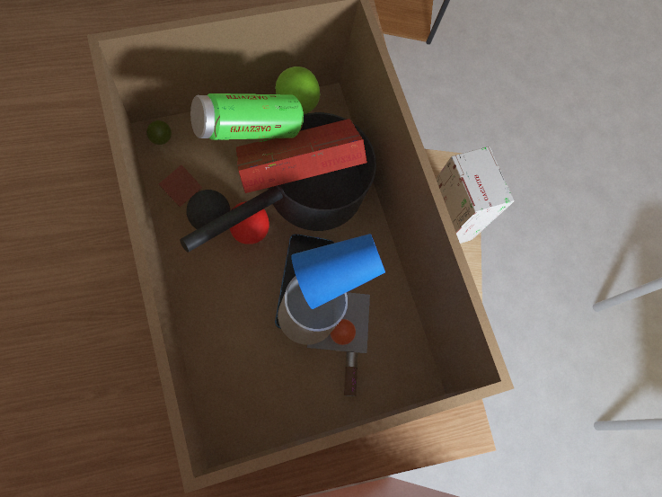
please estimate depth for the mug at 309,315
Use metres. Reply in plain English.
0.885m from the camera.
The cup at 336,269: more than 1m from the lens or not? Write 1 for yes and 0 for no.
0
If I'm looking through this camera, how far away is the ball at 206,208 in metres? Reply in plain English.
Around 0.865m.
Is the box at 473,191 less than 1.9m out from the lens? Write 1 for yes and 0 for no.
1
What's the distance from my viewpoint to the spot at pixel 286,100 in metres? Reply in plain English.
It's 0.826m away.
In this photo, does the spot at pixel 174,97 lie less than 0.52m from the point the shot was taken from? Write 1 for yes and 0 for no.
0
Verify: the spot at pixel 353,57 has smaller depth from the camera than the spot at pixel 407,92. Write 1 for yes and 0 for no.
1
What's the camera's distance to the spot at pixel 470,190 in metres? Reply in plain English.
It's roughly 0.833m from the lens.
